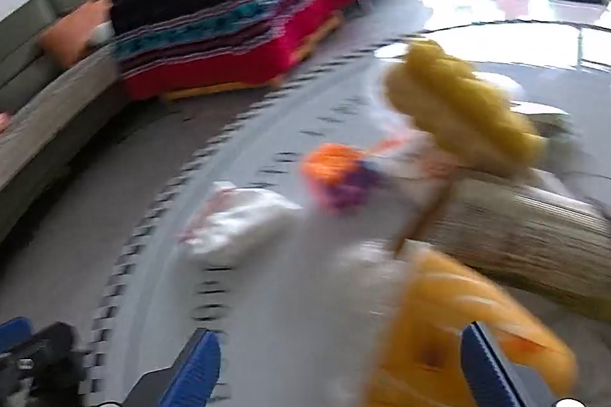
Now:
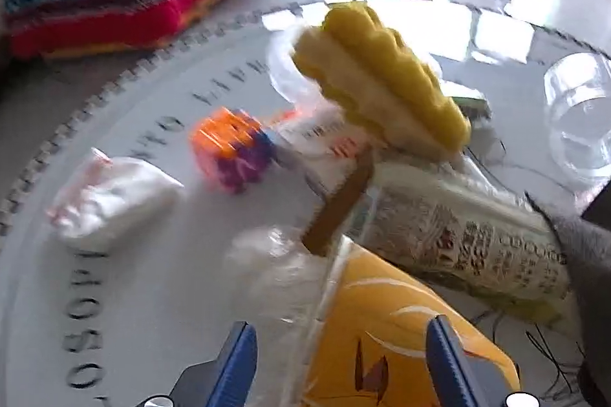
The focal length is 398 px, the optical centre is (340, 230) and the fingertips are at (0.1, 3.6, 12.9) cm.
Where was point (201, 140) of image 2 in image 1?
[311, 170]
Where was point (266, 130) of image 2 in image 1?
[369, 158]
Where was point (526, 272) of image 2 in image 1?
[591, 273]
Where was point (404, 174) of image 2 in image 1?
[476, 189]
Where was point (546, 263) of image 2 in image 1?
[609, 263]
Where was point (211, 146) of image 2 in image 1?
[321, 175]
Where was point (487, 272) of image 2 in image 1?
[554, 273]
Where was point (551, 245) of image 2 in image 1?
out of view
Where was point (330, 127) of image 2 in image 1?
[424, 152]
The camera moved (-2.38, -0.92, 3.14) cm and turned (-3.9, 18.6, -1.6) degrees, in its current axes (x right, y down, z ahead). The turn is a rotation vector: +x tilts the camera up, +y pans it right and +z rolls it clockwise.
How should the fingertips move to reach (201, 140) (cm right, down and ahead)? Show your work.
Match in image 1: (311, 170)
Lens distortion: too large to triangulate
Depth by eye ≈ 22.9 cm
Right of the camera ≈ -8.6 cm
Down from the camera ≈ -5.5 cm
Offset = (right, down, depth) - fingertips = (-8.6, -5.5, 22.9) - (0.1, 3.6, 12.9) = (-8.7, -9.1, 10.0) cm
Is that point where the fingertips would close? no
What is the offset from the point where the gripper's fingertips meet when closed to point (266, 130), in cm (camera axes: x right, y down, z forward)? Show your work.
Match in image 1: (369, 158)
Lens distortion: too large to triangulate
Depth by eye ≈ 24.8 cm
Right of the camera ≈ -4.8 cm
Down from the camera ≈ -6.5 cm
Offset = (right, down, depth) - fingertips = (-4.8, -6.5, 24.8) - (0.1, 3.6, 12.9) = (-4.9, -10.1, 11.9) cm
Is that point where the fingertips would close? no
